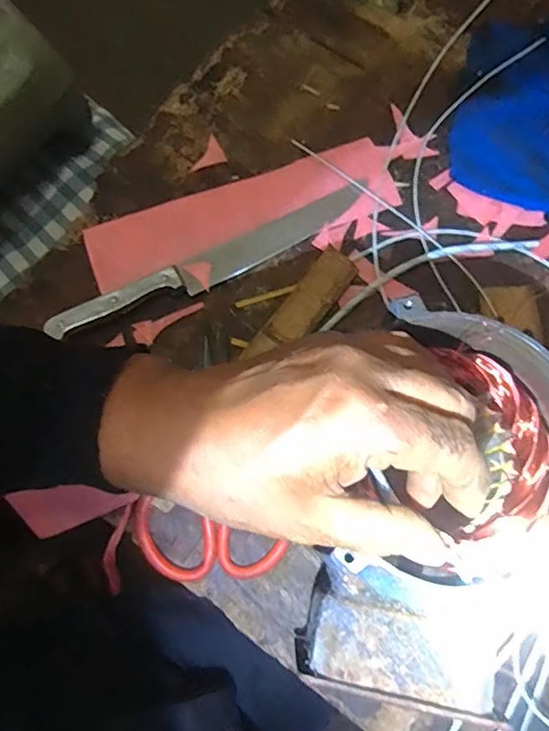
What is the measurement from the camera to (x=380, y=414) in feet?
0.66

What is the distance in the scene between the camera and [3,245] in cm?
68.5

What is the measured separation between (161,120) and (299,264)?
7.52 inches

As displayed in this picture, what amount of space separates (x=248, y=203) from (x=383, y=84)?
0.18 meters

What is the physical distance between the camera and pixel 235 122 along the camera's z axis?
512 millimetres

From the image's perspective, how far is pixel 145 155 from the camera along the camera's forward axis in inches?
19.78

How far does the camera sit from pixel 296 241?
0.48m

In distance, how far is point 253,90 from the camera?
1.709 feet

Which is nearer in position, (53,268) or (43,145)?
(53,268)

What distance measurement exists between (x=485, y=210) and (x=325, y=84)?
19.0 centimetres

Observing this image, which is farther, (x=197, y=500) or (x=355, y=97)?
(x=355, y=97)

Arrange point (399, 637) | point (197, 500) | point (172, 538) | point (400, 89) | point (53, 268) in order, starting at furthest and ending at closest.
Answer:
point (400, 89) → point (53, 268) → point (172, 538) → point (399, 637) → point (197, 500)

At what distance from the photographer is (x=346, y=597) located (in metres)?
0.29

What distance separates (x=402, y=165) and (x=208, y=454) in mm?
381

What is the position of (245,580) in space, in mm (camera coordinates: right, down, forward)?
(-21, 157, 406)

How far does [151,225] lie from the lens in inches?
18.90

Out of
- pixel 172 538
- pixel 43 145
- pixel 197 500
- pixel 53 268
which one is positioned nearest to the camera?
pixel 197 500

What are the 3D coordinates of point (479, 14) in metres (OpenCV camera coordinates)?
(0.199, -0.341, 0.541)

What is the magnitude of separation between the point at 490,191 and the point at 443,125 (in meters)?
0.07

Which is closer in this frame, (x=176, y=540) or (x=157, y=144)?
(x=176, y=540)

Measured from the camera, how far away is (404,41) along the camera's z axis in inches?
21.12

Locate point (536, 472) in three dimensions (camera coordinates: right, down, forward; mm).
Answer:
(135, 55, 287)

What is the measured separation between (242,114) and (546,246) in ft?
0.97
